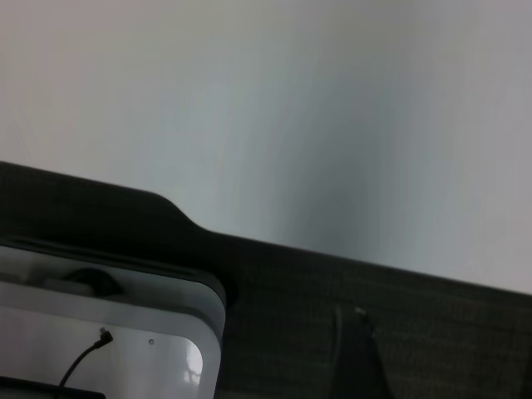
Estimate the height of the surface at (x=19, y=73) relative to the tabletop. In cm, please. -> Approximately 0.0 centimetres
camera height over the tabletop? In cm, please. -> Approximately 45.6 centimetres
